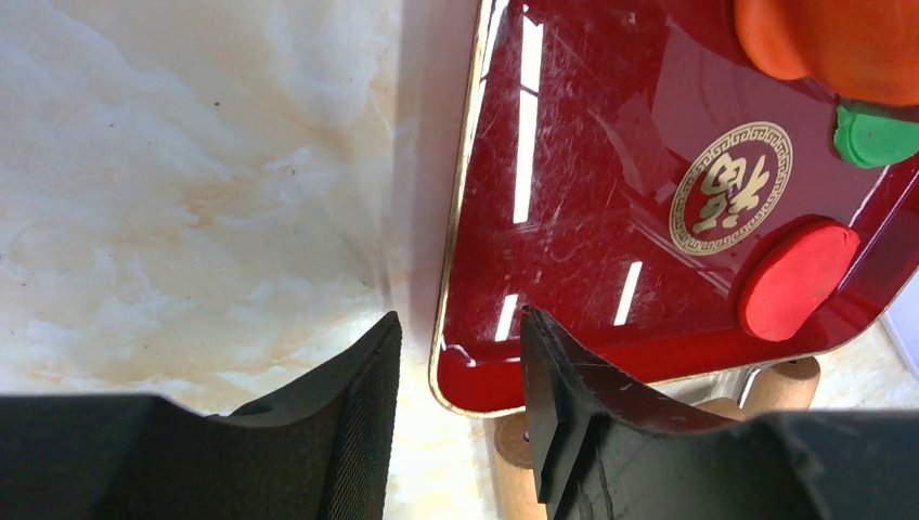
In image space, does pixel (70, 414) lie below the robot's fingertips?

yes

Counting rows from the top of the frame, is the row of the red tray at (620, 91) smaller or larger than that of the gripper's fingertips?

smaller

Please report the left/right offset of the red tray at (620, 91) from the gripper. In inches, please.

right 1.8

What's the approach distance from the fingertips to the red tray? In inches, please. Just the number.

1.9

